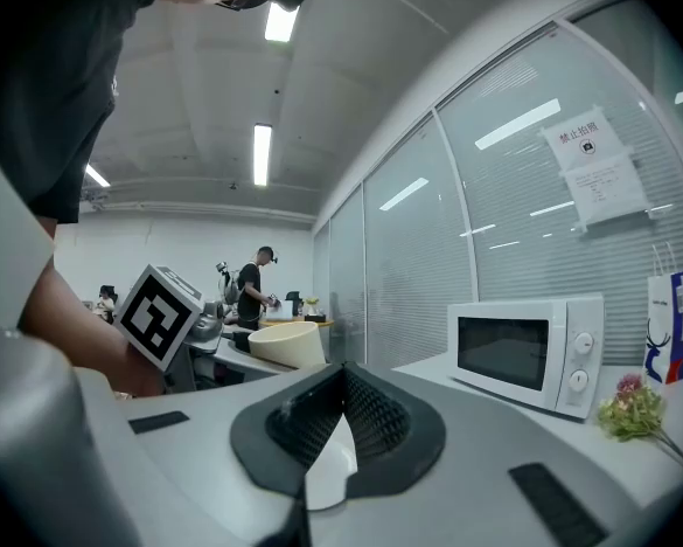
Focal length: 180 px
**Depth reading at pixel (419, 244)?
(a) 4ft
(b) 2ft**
a

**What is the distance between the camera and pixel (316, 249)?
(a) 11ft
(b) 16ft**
a

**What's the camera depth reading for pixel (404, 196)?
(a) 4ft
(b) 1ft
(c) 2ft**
a

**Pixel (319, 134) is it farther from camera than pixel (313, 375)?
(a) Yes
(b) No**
a

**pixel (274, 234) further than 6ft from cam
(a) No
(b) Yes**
b

